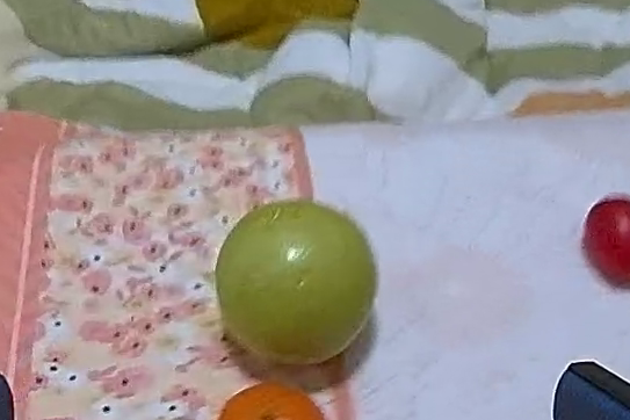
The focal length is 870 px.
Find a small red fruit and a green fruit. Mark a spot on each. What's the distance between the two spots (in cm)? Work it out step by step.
Small red fruit: pixel (620, 231), depth ≈ 32.4 cm
Green fruit: pixel (297, 273), depth ≈ 27.5 cm
Offset across the image ≈ 12.8 cm
Depth offset = 32.4 - 27.5 = 4.9 cm
Distance = √(offset across the image² + depth offset²) = √(12.8² + 4.9²) = 13.7 cm
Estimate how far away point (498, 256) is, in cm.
34.0
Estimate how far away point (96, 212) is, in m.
0.346
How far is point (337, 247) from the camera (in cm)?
28.2
